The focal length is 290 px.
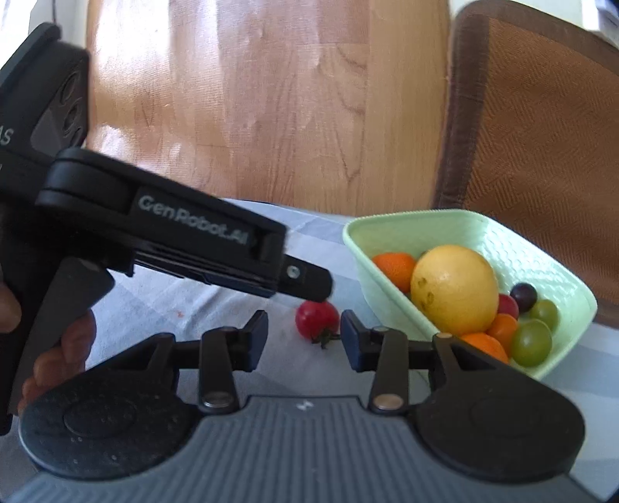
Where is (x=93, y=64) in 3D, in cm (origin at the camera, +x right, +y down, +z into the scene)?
(-49.4, -43.2, 43.1)

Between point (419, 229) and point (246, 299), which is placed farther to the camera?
point (419, 229)

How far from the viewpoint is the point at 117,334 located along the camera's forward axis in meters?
0.16

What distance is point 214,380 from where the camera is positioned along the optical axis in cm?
6.3

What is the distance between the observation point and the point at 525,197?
243mm

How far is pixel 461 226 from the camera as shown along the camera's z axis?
0.832ft

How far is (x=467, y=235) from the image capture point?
25.3cm

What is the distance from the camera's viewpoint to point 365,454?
39 millimetres

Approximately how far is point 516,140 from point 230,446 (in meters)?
0.33

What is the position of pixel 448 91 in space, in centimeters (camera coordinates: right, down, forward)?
(14.7, -16.1, 23.4)

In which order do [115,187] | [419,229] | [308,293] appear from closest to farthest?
[115,187], [308,293], [419,229]

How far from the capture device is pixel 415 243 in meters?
0.24

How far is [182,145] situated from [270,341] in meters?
0.38

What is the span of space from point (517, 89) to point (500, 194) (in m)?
0.12

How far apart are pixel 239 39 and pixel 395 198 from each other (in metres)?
0.30

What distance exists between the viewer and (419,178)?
0.998 ft

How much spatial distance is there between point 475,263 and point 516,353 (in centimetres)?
5.8

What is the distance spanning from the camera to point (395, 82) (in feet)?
0.87

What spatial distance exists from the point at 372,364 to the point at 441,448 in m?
0.05

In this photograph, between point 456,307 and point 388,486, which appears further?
point 456,307

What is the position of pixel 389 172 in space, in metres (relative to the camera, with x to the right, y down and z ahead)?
(0.098, -0.089, 0.318)

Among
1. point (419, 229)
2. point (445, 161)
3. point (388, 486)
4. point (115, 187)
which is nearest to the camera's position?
point (388, 486)

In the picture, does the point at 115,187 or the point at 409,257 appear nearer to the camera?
the point at 115,187
